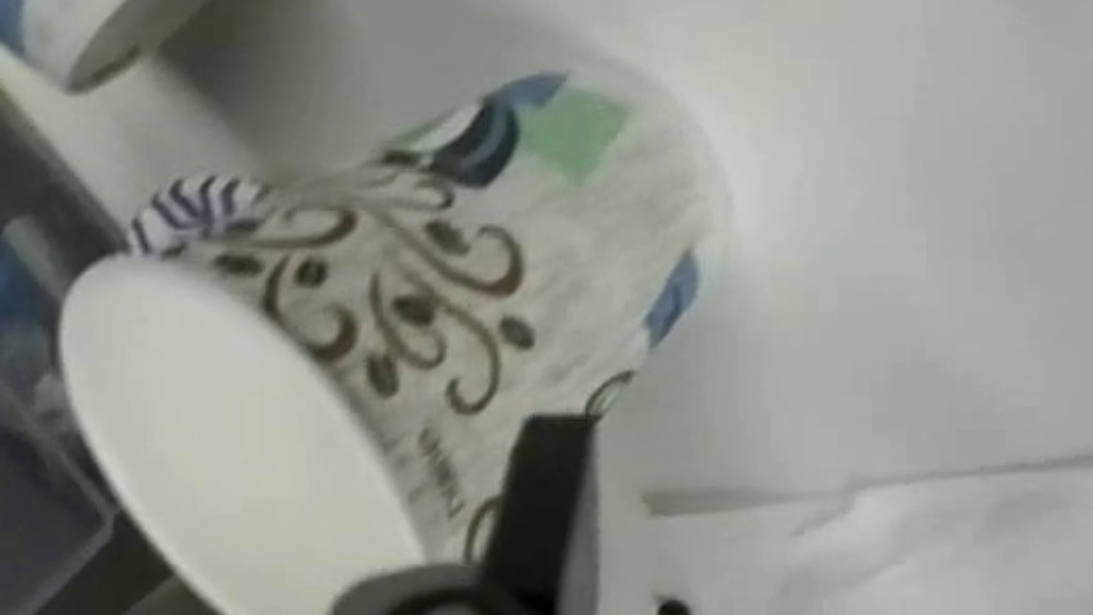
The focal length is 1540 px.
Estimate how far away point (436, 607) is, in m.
0.116
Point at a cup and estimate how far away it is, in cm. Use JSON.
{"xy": [314, 356], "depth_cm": 26.6}
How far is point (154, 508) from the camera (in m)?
0.326
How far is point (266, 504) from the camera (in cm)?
29.9
